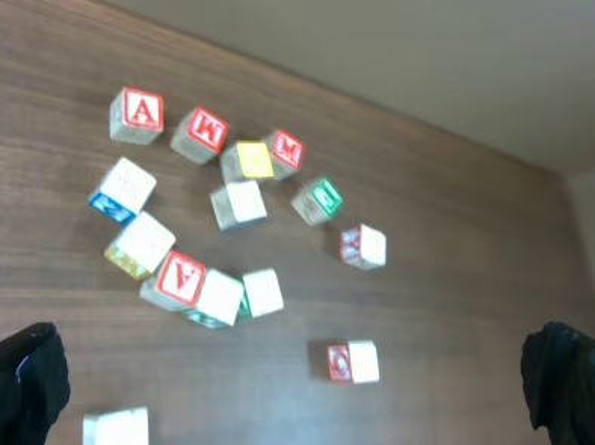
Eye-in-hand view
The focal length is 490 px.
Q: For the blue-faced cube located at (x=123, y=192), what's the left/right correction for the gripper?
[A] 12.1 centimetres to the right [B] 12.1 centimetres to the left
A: [B] 12.1 centimetres to the left
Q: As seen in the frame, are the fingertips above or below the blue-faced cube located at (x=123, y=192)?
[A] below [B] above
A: [A] below
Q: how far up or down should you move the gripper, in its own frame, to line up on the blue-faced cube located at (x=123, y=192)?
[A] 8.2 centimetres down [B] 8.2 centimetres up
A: [A] 8.2 centimetres down
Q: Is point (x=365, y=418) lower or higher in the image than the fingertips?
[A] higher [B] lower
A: [B] lower
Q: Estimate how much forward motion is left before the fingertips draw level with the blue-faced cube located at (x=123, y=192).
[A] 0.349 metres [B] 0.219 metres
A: [B] 0.219 metres
